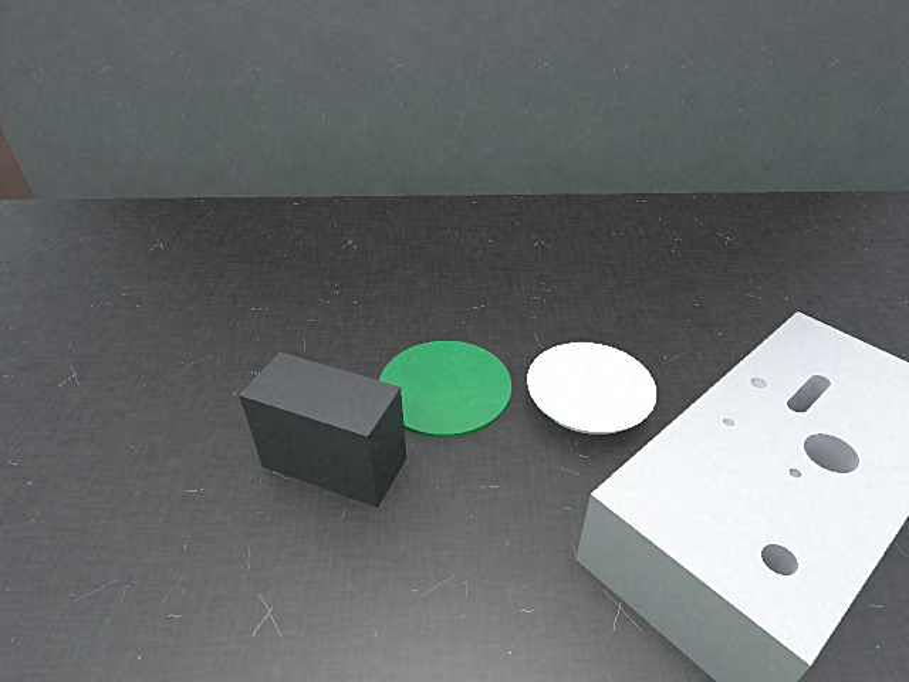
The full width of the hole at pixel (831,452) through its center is 1.0 inches.
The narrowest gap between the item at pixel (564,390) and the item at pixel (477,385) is 0.7 inches.
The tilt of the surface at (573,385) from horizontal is 2°.
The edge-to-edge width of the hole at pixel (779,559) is 0.6 inches.
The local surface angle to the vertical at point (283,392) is 90°.
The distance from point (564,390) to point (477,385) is 2.3 inches.
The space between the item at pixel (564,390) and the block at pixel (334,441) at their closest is 3.4 inches.
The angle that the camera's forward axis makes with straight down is 50°.
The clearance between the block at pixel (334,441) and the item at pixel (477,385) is 0.8 inches.
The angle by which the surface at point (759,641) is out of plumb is 0°.
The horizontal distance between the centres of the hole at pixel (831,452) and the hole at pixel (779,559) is 3.0 inches.
